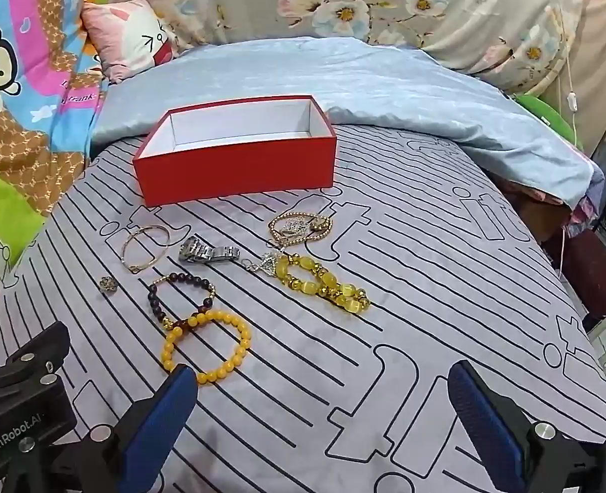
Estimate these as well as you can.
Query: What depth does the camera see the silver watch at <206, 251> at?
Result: Approximately 10.7 inches.
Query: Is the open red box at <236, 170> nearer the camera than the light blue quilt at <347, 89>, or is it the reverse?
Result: The closer one is the open red box.
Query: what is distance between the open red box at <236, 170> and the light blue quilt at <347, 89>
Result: Best guess: 15.8 inches.
